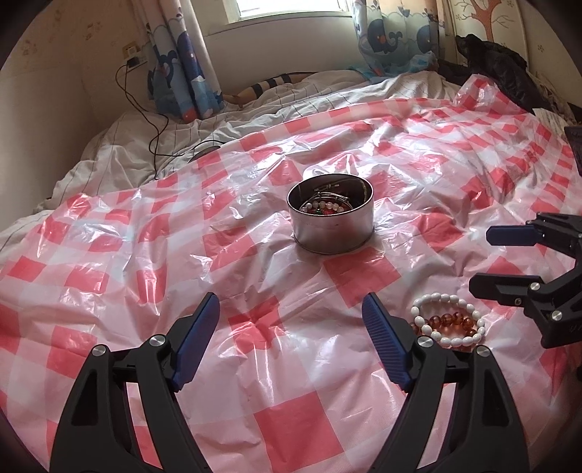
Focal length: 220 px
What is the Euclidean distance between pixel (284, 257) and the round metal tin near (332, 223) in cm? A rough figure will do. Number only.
6

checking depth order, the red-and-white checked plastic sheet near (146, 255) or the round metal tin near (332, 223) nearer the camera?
round metal tin

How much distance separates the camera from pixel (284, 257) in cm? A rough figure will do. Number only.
24

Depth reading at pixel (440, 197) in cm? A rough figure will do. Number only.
24

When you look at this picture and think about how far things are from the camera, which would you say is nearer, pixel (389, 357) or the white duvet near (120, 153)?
pixel (389, 357)

